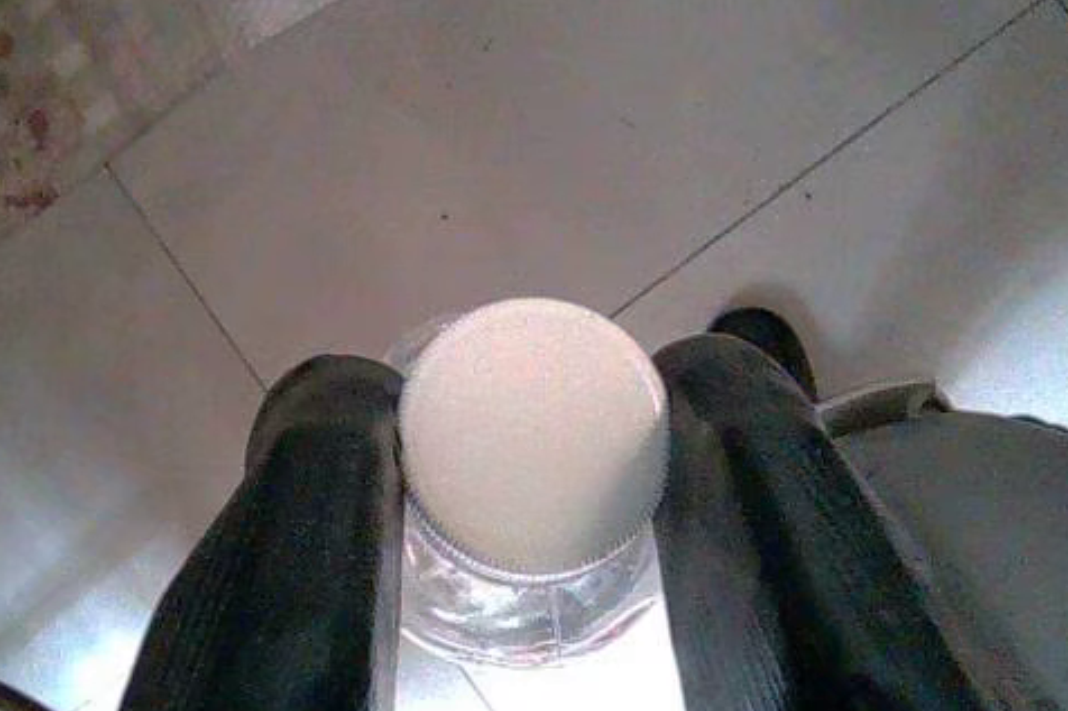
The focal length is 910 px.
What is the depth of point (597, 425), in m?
0.088
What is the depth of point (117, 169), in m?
0.720
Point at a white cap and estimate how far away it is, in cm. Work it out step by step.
Location: (532, 402)
Edges: (534, 299), (534, 575)
Span in the image = 575 - 299 = 276 px
Physical span ~ 2.8 cm
Distance from the camera = focal length * physical span / span in the image = 910 * 2.8 / 276 = 9.2 cm
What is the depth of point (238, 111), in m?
0.688
